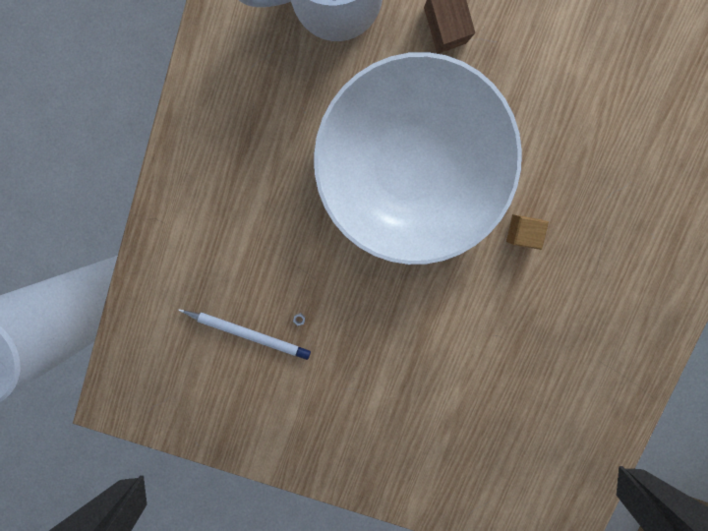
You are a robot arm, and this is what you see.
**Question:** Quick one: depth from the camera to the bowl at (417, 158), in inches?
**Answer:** around 16.6 inches

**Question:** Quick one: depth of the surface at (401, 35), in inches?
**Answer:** around 16.1 inches

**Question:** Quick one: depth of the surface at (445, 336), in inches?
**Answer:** around 17.8 inches

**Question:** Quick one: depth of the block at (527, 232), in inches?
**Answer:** around 16.2 inches

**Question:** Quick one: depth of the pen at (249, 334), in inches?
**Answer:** around 17.5 inches

